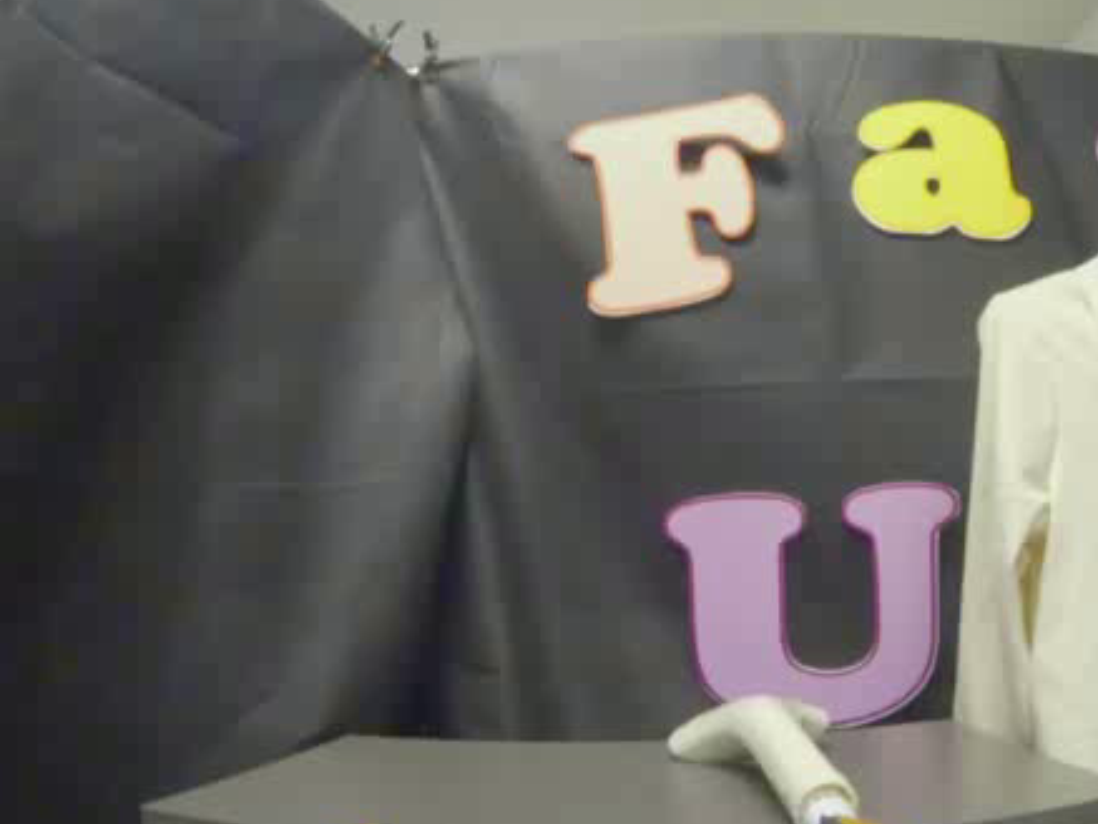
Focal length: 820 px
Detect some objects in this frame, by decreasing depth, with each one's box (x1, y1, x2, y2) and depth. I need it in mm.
- yellow letter a: [852, 100, 1033, 241], 953 mm
- purple letter U: [666, 482, 960, 726], 910 mm

